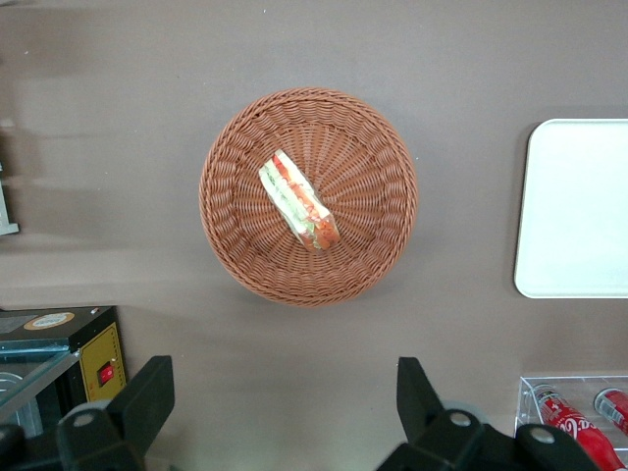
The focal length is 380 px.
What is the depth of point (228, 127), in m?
0.492
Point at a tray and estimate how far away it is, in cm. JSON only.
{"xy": [578, 207], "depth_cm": 56.0}
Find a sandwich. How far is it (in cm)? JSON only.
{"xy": [297, 201], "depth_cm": 45.8}
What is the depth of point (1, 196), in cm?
55.4
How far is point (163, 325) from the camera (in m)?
0.607
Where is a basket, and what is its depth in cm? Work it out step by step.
Pixel: (364, 186)
Edge pixels: (308, 87), (308, 306)
Size in pixels = 306 - 87 = 219 px
Physical size ≈ 29.2 cm
Depth = focal length * physical size / size in pixels = 380 * 29.2 / 219 = 50.7 cm
